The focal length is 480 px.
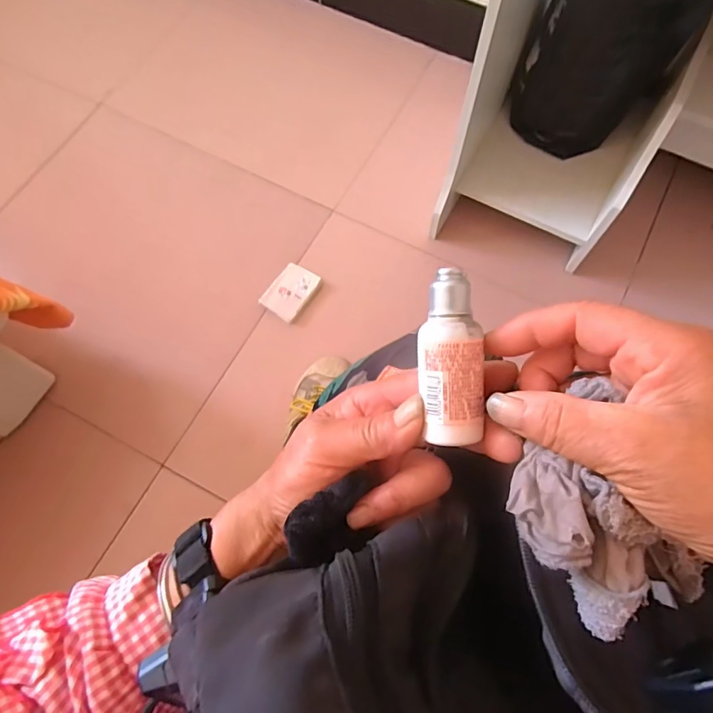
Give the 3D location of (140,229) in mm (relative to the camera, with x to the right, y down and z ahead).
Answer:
(-463, -272, 1060)

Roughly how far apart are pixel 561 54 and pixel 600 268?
38.5cm

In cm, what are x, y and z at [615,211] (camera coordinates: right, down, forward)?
(41.6, -23.2, 78.9)

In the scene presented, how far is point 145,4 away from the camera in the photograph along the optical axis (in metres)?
1.14

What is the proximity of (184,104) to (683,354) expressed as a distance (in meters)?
1.25

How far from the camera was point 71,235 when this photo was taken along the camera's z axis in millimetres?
1006

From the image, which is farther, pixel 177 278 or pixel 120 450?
pixel 177 278

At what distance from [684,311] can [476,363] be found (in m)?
0.94

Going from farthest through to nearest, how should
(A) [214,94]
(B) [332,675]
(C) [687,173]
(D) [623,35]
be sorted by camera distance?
1. (A) [214,94]
2. (C) [687,173]
3. (D) [623,35]
4. (B) [332,675]

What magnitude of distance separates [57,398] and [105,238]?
365mm

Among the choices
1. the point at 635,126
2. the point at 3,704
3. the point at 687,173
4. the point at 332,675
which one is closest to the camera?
the point at 332,675

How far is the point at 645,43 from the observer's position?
732 millimetres

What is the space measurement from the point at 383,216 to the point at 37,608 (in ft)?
2.78

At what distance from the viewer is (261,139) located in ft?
4.02

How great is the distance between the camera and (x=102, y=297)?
3.386 ft

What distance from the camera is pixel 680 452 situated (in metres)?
0.16

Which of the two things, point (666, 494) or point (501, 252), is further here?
point (501, 252)

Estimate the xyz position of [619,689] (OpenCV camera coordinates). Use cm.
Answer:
(10.9, 13.9, 19.3)

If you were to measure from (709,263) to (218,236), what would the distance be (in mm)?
1026

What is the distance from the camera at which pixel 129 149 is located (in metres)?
1.04

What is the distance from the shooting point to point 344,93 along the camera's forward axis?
1.22 m

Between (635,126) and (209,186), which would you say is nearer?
(635,126)

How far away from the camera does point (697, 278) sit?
962mm
